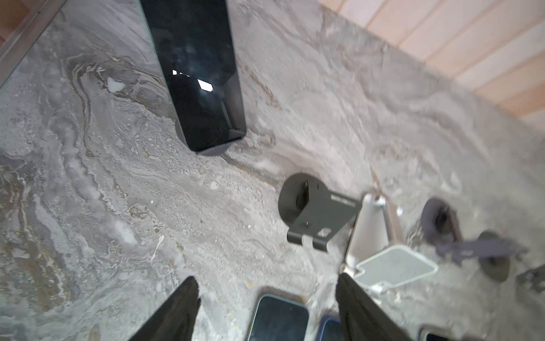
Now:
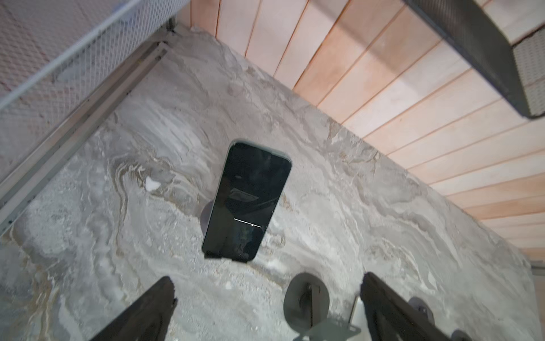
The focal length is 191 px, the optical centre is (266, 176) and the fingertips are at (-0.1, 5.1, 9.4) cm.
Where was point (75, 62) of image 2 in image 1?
out of view
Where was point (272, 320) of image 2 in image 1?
[266, 218]
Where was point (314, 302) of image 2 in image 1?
[311, 197]
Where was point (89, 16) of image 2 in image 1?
out of view
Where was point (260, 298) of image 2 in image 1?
[251, 198]
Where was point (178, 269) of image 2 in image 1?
[156, 169]
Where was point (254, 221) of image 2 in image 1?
[223, 97]
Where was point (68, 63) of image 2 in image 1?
out of view
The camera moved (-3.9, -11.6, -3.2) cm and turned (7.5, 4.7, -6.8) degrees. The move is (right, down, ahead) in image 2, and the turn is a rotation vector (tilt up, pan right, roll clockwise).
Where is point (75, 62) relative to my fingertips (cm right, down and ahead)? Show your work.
Same point in image 1: out of view, so can't triangulate
Depth ≈ 16.5 cm
Right of the camera ≈ -16.5 cm
Down from the camera ≈ -9.2 cm
Offset = (right, down, depth) - fingertips = (-16.5, -9.2, 16.5) - (-0.1, 5.1, 9.4) = (-16.4, -14.3, 7.1) cm
Is that point where the fingertips would close? no
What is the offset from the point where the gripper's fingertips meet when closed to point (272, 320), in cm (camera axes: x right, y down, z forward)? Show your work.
Same point in image 1: (266, 218)
Lens distortion: small, but non-square pixels can throw off triangulation
Depth ≈ 29.0 cm
Right of the camera ≈ 0.8 cm
Down from the camera ≈ 20.4 cm
Offset = (right, down, depth) - fingertips = (0.8, 20.4, 29.0) - (-0.1, 5.1, 9.4) = (0.9, 15.3, 19.6) cm
Is that point where the fingertips would close? no
